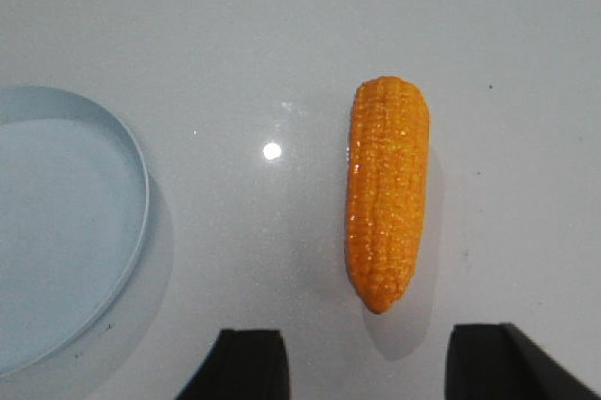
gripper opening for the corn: 1.7 inches
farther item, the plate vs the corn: the plate
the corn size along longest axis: 5.2 inches
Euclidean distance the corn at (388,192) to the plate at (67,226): 7.6 inches
